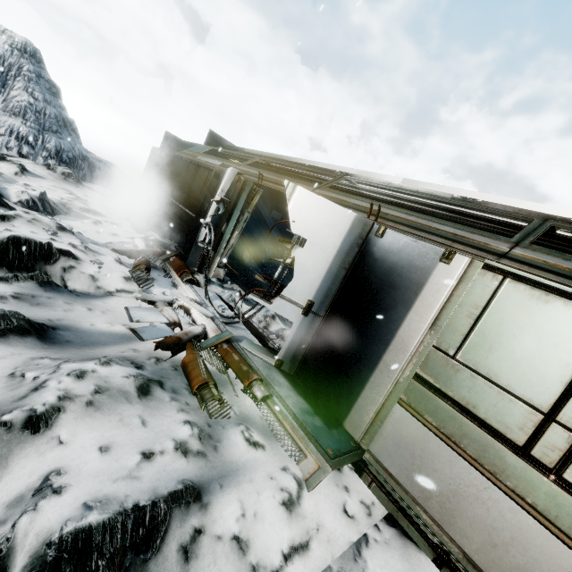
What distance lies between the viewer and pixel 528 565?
7.77ft

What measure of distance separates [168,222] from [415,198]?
7772mm

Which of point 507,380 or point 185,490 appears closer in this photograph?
point 185,490

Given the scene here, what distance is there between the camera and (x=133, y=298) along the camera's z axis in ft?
17.8

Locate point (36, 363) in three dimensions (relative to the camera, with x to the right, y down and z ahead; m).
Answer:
(-2.41, 0.74, 2.75)

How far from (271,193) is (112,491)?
667 inches

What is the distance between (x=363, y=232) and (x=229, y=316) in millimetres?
3085

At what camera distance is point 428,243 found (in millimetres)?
3623

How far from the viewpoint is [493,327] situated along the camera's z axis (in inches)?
112

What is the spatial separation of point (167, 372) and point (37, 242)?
138 inches

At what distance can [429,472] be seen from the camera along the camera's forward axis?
299 centimetres

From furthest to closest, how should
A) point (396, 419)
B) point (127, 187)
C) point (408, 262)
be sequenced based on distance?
point (127, 187), point (408, 262), point (396, 419)

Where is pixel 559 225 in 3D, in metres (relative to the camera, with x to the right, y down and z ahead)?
(3.37, -0.74, 3.52)

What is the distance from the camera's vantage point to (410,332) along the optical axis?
3555 mm

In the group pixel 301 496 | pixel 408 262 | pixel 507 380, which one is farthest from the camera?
pixel 408 262

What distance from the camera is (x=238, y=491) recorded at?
2578mm

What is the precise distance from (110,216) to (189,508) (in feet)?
33.2

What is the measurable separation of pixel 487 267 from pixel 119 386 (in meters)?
3.88

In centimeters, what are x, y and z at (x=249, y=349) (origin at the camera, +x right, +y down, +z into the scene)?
(-59, 105, 468)

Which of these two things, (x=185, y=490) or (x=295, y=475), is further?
(x=295, y=475)

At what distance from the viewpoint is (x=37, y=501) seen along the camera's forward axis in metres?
1.73

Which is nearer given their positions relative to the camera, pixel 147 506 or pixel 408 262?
pixel 147 506

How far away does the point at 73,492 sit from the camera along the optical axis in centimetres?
183
